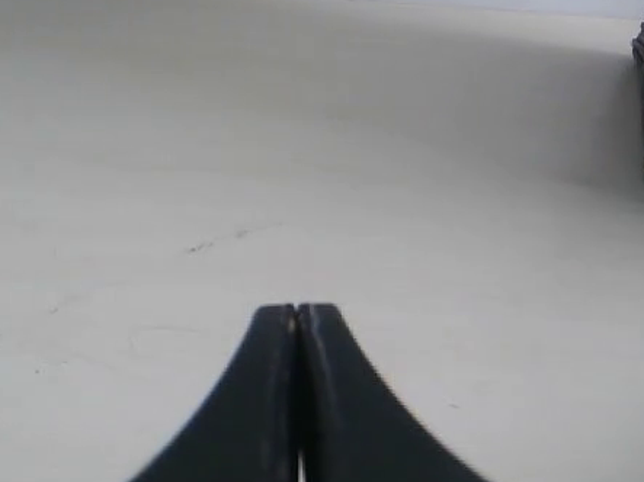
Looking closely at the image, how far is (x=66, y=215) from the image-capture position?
1.225 feet

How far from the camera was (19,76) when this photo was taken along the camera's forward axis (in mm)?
474

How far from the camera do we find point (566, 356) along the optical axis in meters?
0.342

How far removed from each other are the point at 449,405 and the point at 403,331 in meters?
0.042

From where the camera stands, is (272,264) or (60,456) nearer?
(60,456)

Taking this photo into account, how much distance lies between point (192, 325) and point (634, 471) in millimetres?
189

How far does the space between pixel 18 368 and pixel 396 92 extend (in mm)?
328

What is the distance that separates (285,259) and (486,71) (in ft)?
0.931

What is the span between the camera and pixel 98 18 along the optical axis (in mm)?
556

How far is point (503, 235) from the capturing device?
1.329ft

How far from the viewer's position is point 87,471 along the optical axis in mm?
271

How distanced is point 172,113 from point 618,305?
0.286 m

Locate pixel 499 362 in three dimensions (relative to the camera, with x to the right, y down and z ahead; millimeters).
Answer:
(79, 54, 334)

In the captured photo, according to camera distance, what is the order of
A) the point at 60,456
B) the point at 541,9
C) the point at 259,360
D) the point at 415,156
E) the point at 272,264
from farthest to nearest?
1. the point at 541,9
2. the point at 415,156
3. the point at 272,264
4. the point at 60,456
5. the point at 259,360

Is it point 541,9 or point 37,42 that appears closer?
point 37,42

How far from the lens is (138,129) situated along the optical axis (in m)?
0.442

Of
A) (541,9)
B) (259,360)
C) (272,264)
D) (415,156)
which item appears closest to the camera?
(259,360)

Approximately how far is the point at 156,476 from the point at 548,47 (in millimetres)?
611

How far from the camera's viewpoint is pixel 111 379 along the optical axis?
30.2 cm

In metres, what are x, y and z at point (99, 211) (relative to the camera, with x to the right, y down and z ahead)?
(-0.119, -0.016, 0.380)

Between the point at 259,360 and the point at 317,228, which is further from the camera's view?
the point at 317,228

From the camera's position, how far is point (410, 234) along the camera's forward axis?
395mm

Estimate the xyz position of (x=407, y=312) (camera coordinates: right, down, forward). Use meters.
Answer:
(0.041, 0.034, 0.350)
